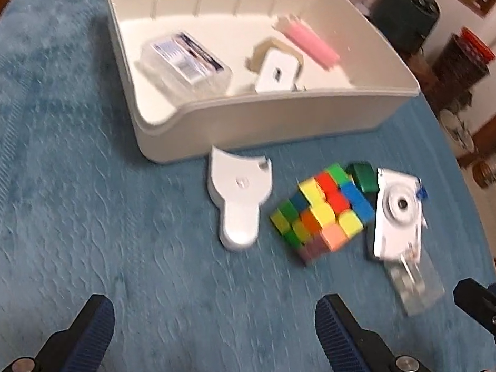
[request] Imagine looking back at the camera from the far side of the scene. Would the colour cube at (321, 213) be on your left or right compared to the white tape dispenser?
[reply] left
[request] Consider two claims. First: the white tape dispenser is farther from the lens than the pink bar. Second: the pink bar is farther from the lens than the white tape dispenser. Which one is wrong, the second claim or the first claim?
[reply] the first claim
